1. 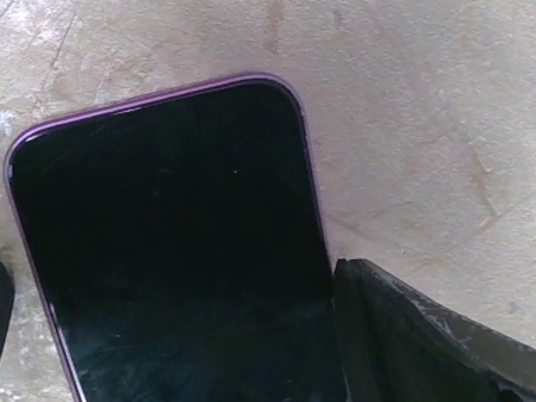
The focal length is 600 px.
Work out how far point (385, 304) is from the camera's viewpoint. 0.116 metres
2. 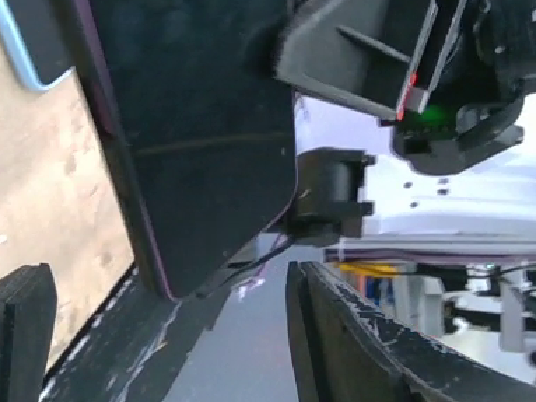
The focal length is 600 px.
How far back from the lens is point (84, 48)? 0.134 metres
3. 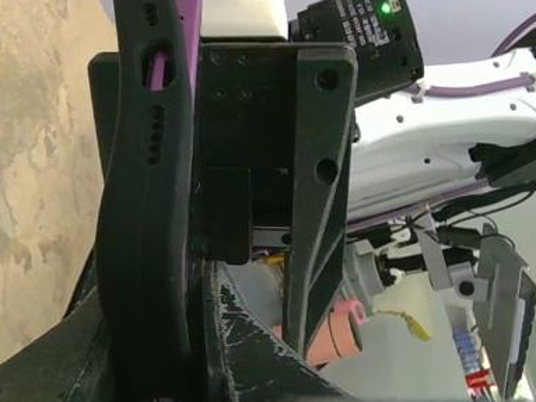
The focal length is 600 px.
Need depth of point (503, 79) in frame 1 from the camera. 0.156 metres
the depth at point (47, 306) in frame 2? 0.138 metres
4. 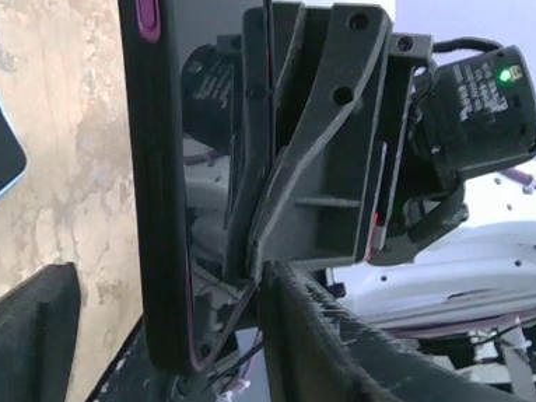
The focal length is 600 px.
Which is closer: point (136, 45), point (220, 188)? point (136, 45)
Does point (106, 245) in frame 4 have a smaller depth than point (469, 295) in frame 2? yep
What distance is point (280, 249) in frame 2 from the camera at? 0.621 metres
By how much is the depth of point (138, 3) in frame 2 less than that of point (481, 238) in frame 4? 0.299 metres
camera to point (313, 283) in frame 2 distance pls 0.127 metres
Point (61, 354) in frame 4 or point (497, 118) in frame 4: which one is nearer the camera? point (61, 354) in frame 4
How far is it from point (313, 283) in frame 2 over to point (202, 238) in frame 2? 0.083 metres
